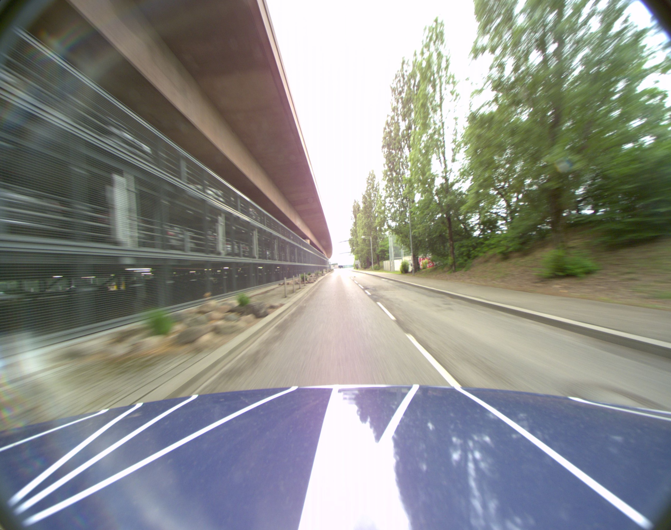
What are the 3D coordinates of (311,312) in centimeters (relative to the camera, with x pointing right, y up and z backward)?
(-93, -163, -854)

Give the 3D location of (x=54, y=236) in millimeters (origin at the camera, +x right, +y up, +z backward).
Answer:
(-5743, 627, -4798)

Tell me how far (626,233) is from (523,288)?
163 inches

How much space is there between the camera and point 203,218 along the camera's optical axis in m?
11.6

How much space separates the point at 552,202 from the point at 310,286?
1383 cm

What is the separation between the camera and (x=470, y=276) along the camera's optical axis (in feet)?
59.7

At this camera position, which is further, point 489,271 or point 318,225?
point 318,225

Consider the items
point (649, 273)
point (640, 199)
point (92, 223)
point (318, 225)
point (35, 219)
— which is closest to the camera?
point (35, 219)

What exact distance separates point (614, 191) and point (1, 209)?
19.3m

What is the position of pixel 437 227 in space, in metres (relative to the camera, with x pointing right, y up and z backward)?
(10.21, 4.13, -23.98)

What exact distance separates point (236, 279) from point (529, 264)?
16935 mm

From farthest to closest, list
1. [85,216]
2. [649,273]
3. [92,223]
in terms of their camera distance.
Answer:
[649,273] → [92,223] → [85,216]

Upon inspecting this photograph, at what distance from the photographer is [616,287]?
8.41 meters

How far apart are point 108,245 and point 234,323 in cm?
368

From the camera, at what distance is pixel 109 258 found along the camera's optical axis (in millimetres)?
5735

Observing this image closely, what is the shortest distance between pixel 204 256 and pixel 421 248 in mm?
22634

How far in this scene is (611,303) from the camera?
299 inches

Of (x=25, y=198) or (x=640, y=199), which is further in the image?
(x=640, y=199)

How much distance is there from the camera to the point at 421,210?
72.2 ft

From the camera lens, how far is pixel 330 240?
7844 centimetres

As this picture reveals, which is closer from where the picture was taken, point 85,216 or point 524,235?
point 85,216

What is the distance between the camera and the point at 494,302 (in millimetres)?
8563

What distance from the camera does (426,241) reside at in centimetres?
2748
